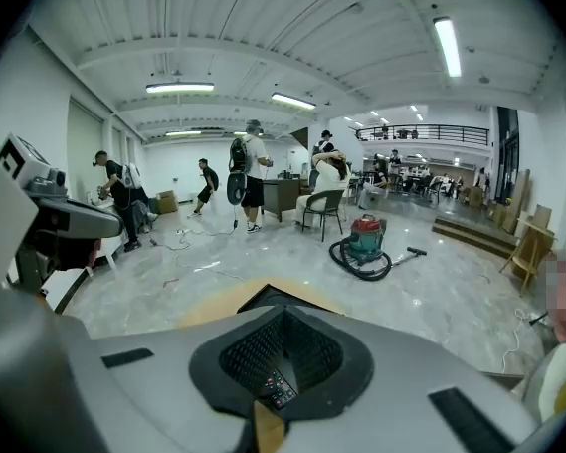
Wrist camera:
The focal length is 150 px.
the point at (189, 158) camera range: 508cm
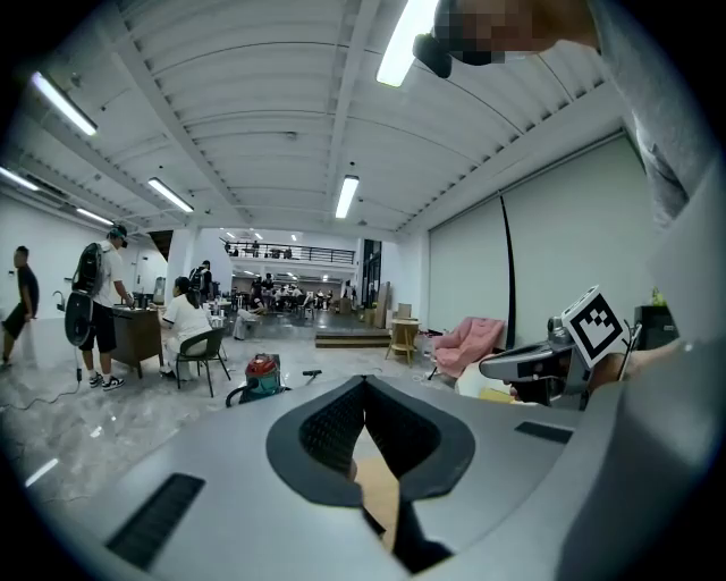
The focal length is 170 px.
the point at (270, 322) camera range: 391cm
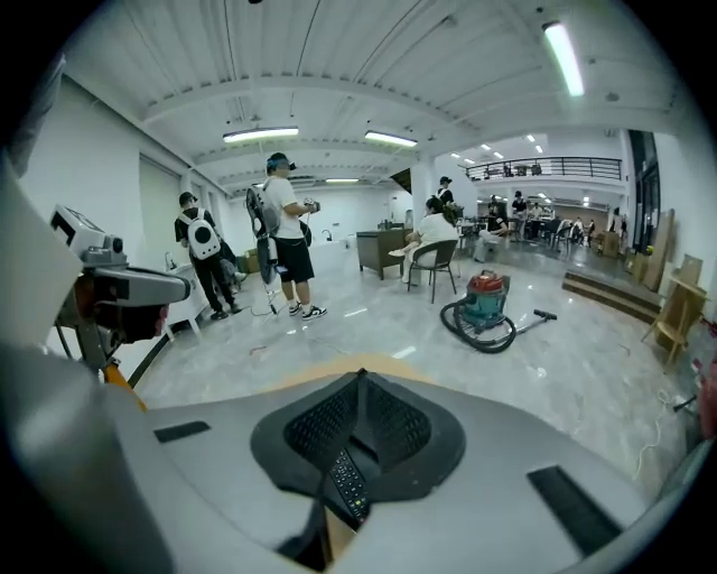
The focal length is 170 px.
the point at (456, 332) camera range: 125cm
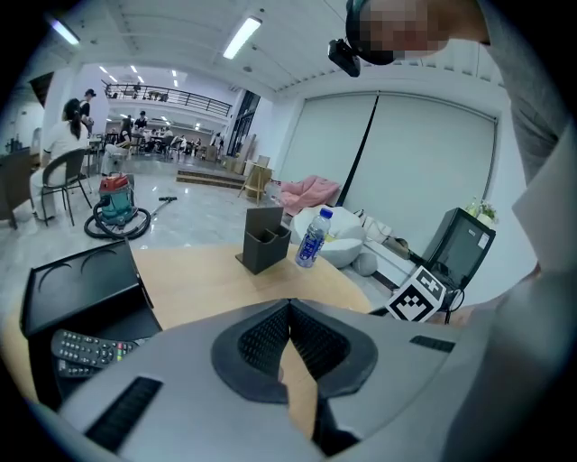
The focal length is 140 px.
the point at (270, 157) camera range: 310cm
